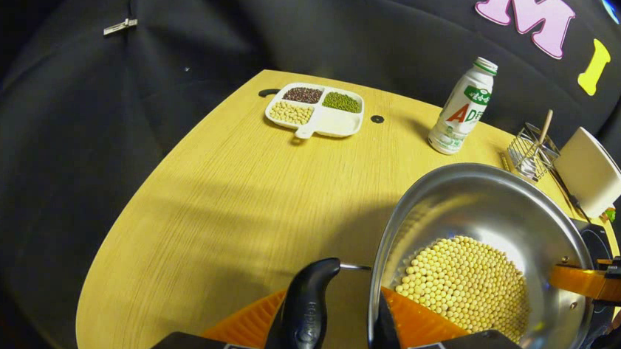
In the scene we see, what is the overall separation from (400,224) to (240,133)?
272mm

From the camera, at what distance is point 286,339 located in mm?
81

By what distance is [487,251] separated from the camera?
192mm

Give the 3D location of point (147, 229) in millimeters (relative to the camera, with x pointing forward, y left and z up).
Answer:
(209, 182, -65)

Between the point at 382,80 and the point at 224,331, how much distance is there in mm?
643

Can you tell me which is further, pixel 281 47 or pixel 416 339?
pixel 281 47

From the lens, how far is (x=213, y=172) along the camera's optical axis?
280 mm

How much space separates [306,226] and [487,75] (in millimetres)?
354

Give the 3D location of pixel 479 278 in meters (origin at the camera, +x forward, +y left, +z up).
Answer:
(0.169, -0.166, -0.117)

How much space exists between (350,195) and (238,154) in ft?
0.52

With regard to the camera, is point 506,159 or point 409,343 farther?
point 506,159

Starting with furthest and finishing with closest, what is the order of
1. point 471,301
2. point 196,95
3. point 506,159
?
point 196,95, point 506,159, point 471,301

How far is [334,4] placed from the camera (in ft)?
1.36

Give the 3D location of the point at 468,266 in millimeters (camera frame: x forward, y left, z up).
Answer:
(180, -156, -104)

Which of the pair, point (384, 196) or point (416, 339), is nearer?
point (416, 339)

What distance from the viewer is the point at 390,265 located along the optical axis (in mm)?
166

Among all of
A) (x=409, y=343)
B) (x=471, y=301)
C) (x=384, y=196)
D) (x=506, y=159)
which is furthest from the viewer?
(x=506, y=159)

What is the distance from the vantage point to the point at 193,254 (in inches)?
7.89

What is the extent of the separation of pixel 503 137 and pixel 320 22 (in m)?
0.57

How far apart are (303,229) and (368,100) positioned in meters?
0.37

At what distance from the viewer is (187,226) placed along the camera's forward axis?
222mm

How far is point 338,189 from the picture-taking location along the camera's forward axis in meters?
0.28

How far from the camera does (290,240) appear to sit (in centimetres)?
22.7
